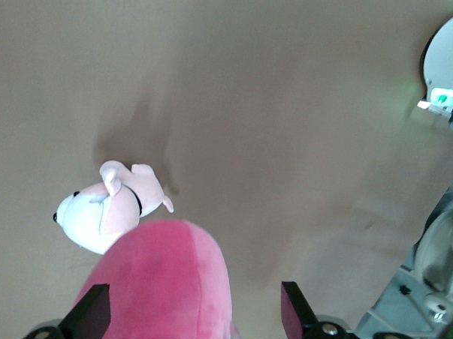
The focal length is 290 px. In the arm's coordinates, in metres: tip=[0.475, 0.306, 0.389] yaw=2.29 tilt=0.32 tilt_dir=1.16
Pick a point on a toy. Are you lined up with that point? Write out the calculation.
Toy: pixel (161, 301)
Going straight down, the gripper lands at: (174, 128)
Gap right in the picture: about -0.022 m
Gap up in the picture: about -0.038 m
Picture right, in the arm's axes = (cos(yaw), sin(yaw)) = (cos(2.29), sin(2.29)) = (-0.659, 0.752)
Picture up, in the arm's axes = (-sin(yaw), cos(yaw)) = (-0.752, -0.659)
Move = gap right * picture right + gap up * picture up = -0.022 * (-0.659, 0.752) + (-0.038) * (-0.752, -0.659) = (0.043, 0.008) m
Target = tip + move = (0.475, 0.306) + (0.043, 0.008) = (0.518, 0.314) m
Distance to move = sqrt(0.043^2 + 0.008^2) = 0.044 m
Lined up (within 0.02 m)? 0.044 >= 0.02, so no
